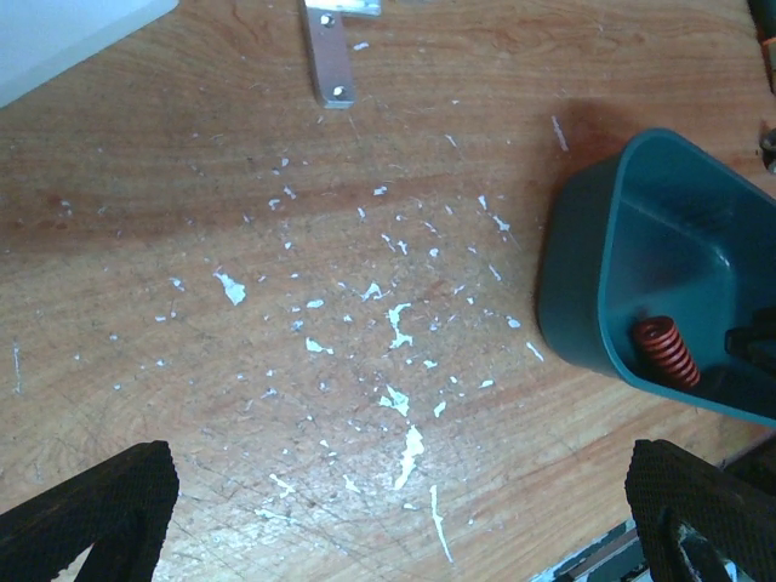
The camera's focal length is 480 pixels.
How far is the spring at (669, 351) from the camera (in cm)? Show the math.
Real size: about 3.1 cm
Endpoints: (647, 363), (685, 343)
Size in the image = sqrt((685 - 647)^2 + (363 - 343)^2) = 43 px
Depth = focal length * real size / size in the image = 480 * 3.1 / 43 = 34.6 cm
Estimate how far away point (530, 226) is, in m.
0.33
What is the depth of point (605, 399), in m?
0.35
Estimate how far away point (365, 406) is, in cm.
26.6
